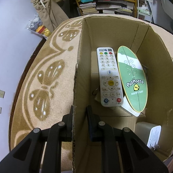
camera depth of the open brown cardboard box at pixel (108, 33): 148 millimetres
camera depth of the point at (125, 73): 148 millimetres
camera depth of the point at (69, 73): 221 millimetres
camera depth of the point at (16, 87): 768 millimetres
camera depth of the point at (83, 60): 105 millimetres
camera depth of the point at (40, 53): 305 millimetres
